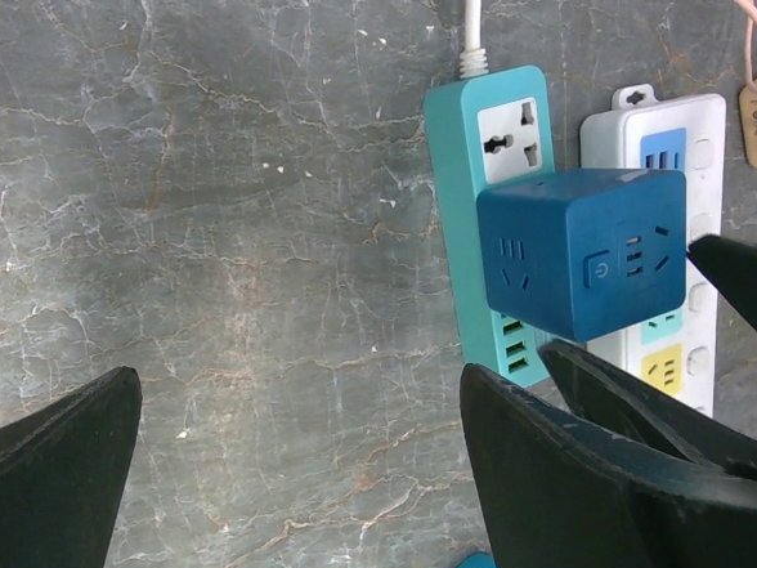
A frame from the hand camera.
For someone facing the lens head-on, which arm, right or left, would have to reach across their body to touch the teal power strip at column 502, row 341?
[a] right
[b] left
[a]
A scanner reads this picture one horizontal line at a time, beginning with the top line. Which of the blue plug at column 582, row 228 or the teal power strip does it reach first?
[a] the blue plug
[b] the teal power strip
[a]
When packing items in order from the camera's right side to its left side, would the gripper be packed before the blue plug?
[a] no
[b] yes
[a]
